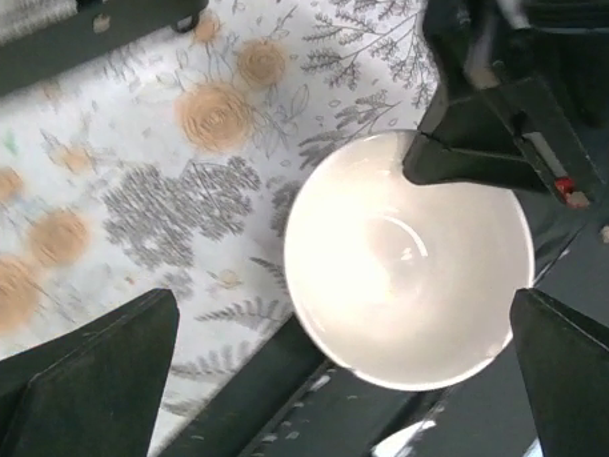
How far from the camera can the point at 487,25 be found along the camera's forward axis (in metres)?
0.165

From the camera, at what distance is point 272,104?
337 millimetres

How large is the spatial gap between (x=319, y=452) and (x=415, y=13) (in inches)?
10.58

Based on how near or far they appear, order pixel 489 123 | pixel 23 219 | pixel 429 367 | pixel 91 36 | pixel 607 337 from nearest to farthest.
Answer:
pixel 607 337
pixel 489 123
pixel 429 367
pixel 91 36
pixel 23 219

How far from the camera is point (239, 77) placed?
0.336 metres

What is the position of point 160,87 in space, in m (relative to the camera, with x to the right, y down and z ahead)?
(-0.080, -0.080, 0.330)

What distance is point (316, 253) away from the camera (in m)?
0.279

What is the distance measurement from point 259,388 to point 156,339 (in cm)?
19.1

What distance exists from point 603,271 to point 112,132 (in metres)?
0.302

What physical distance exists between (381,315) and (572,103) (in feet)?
0.507

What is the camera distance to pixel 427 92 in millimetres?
350

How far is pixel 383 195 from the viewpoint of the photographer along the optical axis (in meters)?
0.292

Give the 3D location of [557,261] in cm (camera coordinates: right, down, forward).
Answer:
(15.6, 2.1, 34.0)

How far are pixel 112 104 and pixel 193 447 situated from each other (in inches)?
7.50

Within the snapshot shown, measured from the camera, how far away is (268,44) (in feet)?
1.121

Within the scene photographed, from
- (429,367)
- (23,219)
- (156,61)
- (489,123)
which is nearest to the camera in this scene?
(489,123)

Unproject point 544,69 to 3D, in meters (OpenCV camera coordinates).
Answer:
(0.070, -0.047, 0.162)

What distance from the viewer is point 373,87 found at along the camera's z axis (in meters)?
0.346

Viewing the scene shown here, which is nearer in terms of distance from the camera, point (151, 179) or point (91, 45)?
point (91, 45)

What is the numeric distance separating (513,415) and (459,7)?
0.805 ft

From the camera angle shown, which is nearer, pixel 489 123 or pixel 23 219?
pixel 489 123

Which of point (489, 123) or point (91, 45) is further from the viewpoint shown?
point (91, 45)

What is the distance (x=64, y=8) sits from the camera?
12.94 inches
